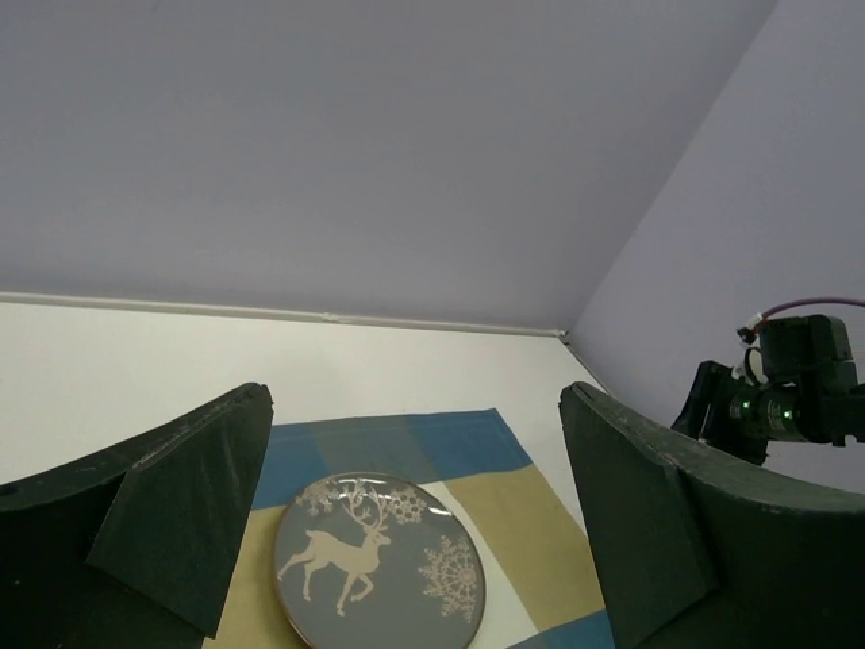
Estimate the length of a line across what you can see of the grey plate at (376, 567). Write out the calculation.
True span ≈ 20.8 cm
Edges: (275, 561), (479, 561)
Span in pixels = 479 - 275 = 204 px
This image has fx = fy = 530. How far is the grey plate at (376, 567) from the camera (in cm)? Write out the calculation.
Depth = focal length × true span / span in pixels = 530 × 20.8 / 204 = 54.0 cm
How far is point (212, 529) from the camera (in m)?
0.11
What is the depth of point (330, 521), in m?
0.53
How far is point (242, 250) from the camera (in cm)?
73.1
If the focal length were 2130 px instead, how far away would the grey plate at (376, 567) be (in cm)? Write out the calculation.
Depth = focal length × true span / span in pixels = 2130 × 20.8 / 204 = 217.2 cm
